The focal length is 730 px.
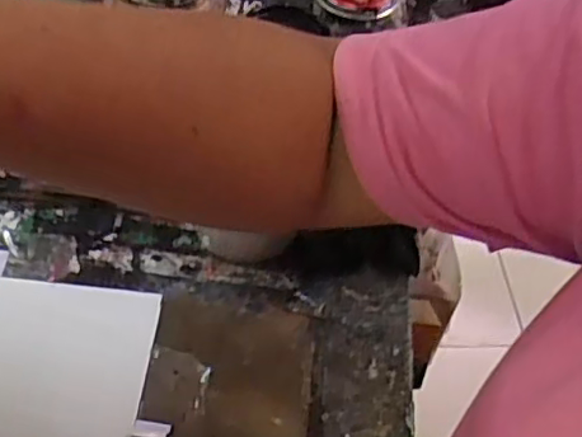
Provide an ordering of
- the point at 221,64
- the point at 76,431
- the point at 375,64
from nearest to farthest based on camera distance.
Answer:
the point at 221,64 < the point at 375,64 < the point at 76,431

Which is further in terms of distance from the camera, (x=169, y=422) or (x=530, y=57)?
(x=169, y=422)

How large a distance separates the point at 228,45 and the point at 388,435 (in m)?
0.374

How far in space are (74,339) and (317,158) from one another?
0.339 metres

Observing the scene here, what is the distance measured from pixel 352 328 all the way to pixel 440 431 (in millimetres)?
249

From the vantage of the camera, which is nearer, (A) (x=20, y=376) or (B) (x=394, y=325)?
(A) (x=20, y=376)

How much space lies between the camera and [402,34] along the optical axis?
1.055ft

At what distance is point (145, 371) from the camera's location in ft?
1.849

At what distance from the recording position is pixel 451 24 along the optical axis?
318 mm

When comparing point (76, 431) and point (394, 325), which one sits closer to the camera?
point (76, 431)

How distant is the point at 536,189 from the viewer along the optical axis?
11.52 inches

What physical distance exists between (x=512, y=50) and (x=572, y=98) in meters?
0.032

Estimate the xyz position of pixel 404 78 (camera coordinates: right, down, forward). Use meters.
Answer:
(0.047, -0.058, 0.305)

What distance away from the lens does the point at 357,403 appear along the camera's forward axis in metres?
0.566

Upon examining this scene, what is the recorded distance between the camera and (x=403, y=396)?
571 mm

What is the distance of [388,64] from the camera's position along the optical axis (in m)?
0.311

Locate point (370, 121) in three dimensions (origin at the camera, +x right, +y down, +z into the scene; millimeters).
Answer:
(33, -41, 307)

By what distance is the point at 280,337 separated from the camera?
0.600 metres

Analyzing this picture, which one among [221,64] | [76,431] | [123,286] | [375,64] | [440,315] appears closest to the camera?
[221,64]

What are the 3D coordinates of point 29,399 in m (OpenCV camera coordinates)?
(-0.197, 0.136, 0.543)

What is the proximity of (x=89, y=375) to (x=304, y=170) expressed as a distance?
0.321 m

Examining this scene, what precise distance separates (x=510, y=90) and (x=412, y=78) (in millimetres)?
40

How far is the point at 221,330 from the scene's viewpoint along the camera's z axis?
23.55 inches
